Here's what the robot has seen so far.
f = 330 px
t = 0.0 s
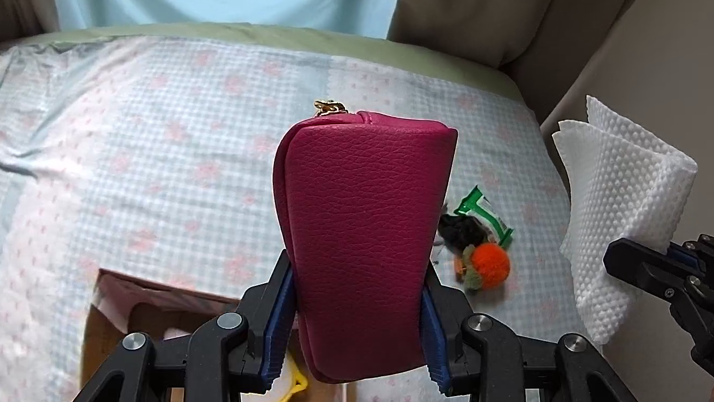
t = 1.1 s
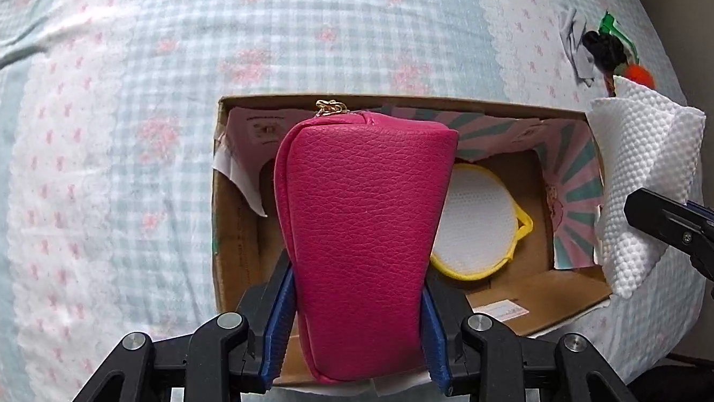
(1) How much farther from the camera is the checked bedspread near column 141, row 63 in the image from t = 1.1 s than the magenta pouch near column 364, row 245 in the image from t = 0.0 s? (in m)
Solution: 0.183 m.
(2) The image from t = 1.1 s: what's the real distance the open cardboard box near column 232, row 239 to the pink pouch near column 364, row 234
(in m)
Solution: ~0.126 m.
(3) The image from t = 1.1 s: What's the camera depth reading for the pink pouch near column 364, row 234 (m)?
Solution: ~0.098 m.
